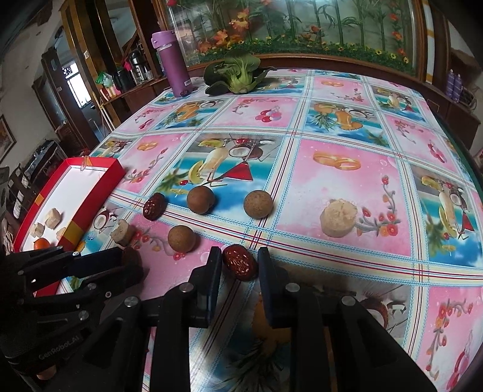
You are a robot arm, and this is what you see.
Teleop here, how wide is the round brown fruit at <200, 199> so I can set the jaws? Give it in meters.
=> 0.025 meters
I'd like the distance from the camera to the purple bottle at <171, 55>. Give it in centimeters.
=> 35.5 centimeters
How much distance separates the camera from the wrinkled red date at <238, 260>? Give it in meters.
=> 0.112 meters
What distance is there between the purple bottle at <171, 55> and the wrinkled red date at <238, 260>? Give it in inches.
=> 20.9 inches
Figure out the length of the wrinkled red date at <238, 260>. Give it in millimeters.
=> 27 millimeters
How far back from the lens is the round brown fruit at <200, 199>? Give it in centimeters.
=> 15.2 centimeters
